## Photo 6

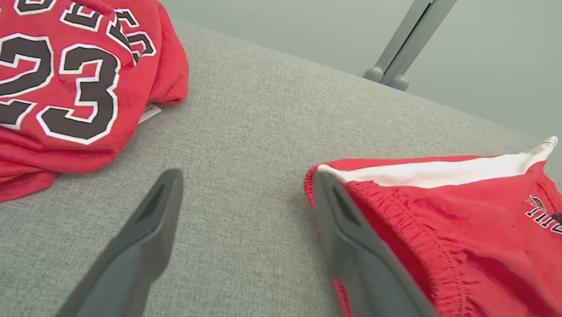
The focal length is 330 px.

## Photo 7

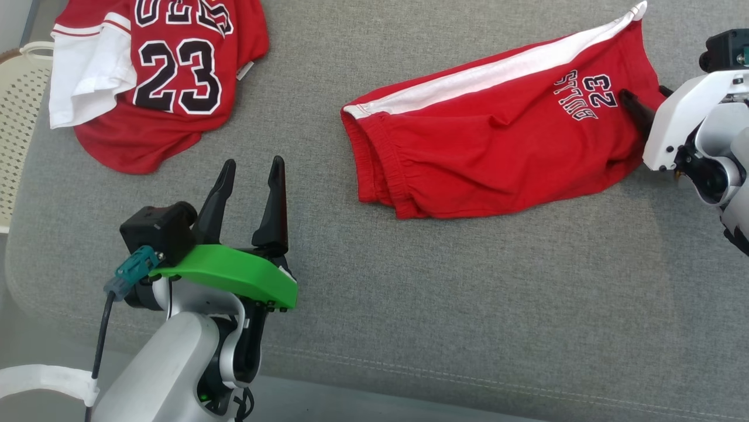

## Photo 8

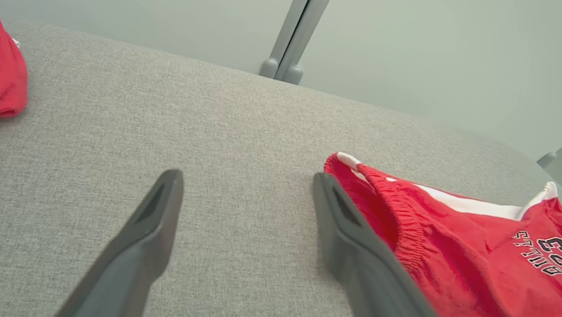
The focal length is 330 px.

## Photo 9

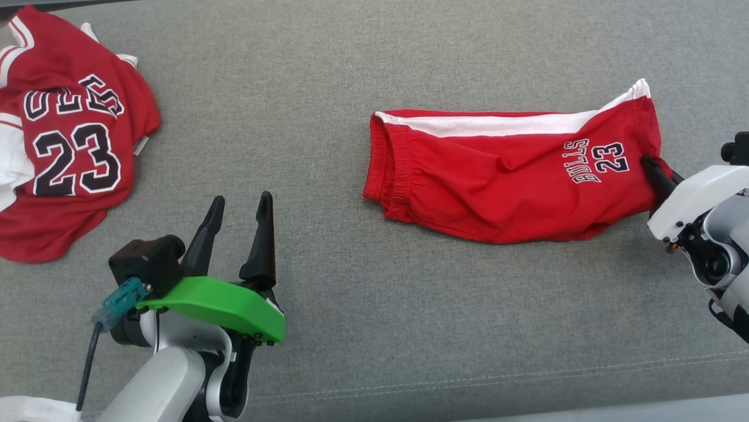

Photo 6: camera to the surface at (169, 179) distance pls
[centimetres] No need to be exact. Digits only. 9
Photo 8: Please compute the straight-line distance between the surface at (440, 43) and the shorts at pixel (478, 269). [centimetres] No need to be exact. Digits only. 74
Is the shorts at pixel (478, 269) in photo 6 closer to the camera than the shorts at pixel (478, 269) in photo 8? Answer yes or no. Yes
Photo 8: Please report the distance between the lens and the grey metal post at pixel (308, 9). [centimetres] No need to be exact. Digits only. 74
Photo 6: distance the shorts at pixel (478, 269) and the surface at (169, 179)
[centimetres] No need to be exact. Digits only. 18
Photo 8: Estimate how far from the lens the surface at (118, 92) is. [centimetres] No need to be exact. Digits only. 29
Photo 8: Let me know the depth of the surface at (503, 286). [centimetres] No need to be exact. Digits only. 27
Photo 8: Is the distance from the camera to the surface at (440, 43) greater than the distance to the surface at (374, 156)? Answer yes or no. Yes
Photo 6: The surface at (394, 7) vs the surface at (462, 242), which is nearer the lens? surface at (462, 242)
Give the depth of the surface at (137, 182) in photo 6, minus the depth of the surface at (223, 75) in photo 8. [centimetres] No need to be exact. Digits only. -21
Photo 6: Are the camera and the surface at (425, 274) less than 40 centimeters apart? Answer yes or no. Yes
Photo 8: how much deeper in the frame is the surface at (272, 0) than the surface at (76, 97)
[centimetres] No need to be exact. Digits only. 44
